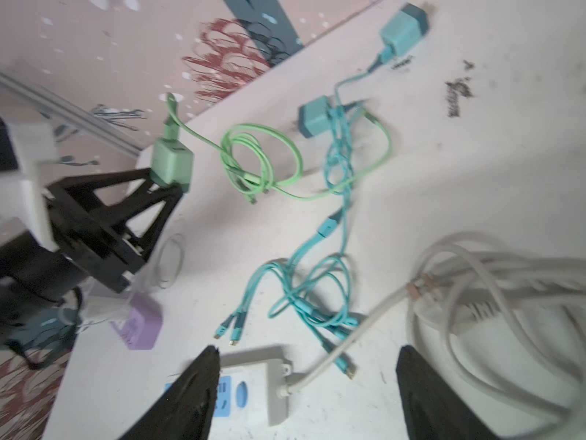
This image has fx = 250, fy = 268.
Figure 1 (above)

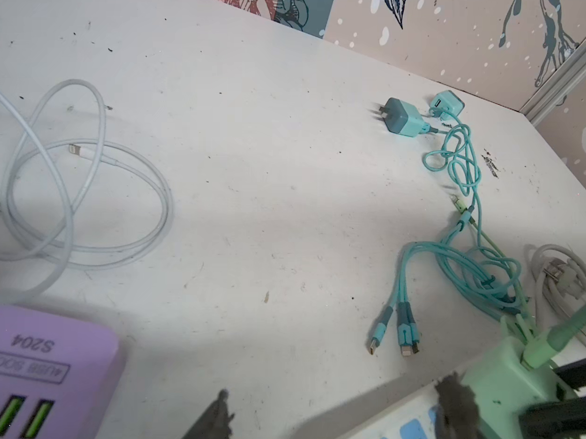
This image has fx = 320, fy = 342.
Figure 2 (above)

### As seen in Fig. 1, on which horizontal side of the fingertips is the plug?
left

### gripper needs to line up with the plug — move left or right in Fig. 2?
right

